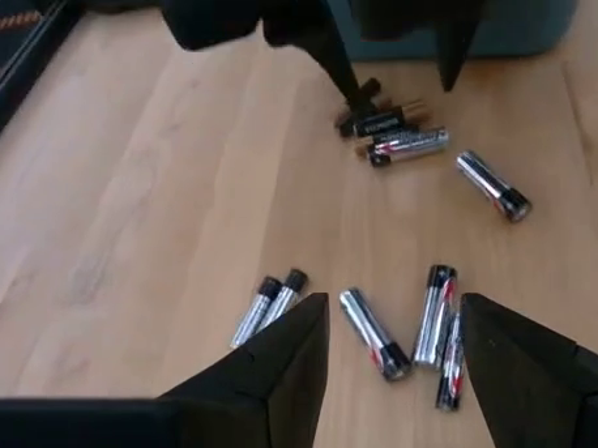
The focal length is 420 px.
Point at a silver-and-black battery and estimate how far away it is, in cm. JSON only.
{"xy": [507, 197], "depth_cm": 22.1}
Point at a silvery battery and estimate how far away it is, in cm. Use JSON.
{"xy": [428, 352], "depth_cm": 19.1}
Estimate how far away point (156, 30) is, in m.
0.428
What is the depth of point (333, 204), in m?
0.259
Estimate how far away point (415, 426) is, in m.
0.186
